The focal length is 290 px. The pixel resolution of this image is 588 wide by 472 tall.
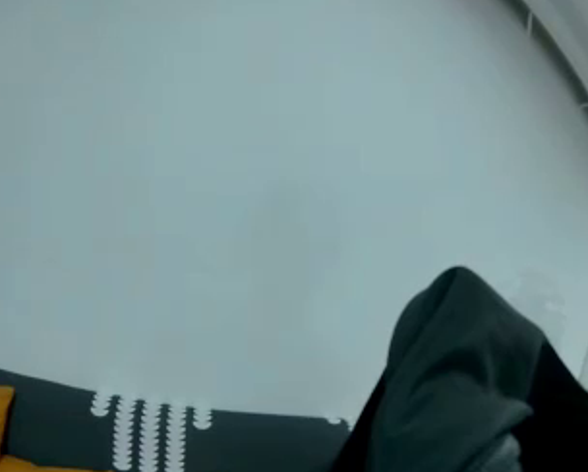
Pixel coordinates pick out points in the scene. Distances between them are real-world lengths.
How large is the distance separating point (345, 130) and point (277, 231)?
43.0 centimetres

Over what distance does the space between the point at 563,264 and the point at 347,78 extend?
1.72m

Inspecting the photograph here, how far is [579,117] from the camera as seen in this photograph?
1.56 metres

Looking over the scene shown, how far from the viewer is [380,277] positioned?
3.440ft

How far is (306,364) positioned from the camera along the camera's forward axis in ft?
3.12

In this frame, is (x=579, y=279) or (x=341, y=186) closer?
(x=341, y=186)

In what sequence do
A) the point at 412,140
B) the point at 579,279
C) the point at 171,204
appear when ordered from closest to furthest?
the point at 171,204 < the point at 412,140 < the point at 579,279

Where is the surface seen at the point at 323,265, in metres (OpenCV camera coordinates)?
(0.097, 0.098, 1.002)

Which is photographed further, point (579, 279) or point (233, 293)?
point (579, 279)

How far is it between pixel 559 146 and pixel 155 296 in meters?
2.30

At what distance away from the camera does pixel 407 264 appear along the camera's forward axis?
1.08 meters

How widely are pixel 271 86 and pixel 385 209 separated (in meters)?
0.57

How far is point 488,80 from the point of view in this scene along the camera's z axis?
129.9cm

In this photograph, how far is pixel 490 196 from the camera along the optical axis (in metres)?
1.24

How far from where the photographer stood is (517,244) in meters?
1.27

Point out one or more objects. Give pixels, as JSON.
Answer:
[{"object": "backpack", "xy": [451, 399]}]

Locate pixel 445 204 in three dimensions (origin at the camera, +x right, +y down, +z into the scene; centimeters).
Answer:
(62.3, -16.6, 115.9)

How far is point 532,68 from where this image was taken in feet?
4.69
